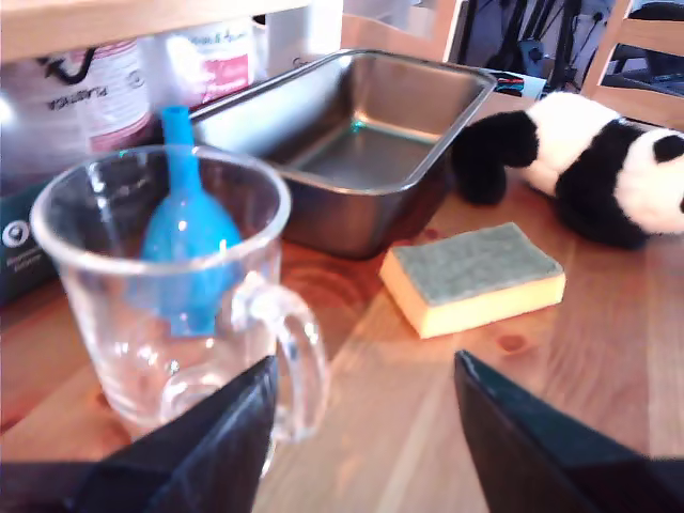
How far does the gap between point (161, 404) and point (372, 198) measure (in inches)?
5.62

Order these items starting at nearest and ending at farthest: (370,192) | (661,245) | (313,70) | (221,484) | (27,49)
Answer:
(221,484) < (27,49) < (370,192) < (661,245) < (313,70)

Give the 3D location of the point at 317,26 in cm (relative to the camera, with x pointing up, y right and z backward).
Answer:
(22.1, -3.3, -44.6)

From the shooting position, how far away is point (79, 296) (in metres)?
0.118

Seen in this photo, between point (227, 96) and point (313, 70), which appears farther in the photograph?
point (313, 70)

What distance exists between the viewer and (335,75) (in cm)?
44.1

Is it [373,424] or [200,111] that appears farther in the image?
[200,111]

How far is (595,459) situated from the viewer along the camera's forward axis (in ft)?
0.257

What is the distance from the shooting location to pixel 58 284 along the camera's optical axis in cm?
26.6

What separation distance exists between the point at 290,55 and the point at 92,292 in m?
0.407

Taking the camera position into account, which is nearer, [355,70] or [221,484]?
[221,484]

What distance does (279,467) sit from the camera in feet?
0.633

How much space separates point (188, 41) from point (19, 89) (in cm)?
10.3

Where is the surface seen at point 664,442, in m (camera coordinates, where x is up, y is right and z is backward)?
(-0.079, 0.138, -0.216)

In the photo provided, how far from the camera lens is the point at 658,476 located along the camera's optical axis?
5.6 centimetres

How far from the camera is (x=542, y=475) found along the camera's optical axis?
0.084 meters

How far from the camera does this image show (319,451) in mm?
200

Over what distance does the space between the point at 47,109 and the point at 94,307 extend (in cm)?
17.2

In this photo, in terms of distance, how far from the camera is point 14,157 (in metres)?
0.246

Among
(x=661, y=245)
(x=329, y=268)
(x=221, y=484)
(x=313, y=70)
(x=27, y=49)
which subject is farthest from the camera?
(x=313, y=70)

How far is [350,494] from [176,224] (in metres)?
0.145

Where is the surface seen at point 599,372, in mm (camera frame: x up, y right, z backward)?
(-54, 124, -246)

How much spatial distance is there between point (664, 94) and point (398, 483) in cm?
117.2
